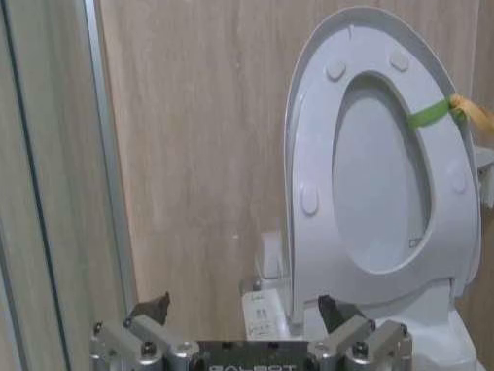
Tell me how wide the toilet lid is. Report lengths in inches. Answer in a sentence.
The true width of the toilet lid is 14.7 inches.

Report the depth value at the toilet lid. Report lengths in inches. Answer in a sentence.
In this image, the depth of the toilet lid is roughly 27.1 inches.

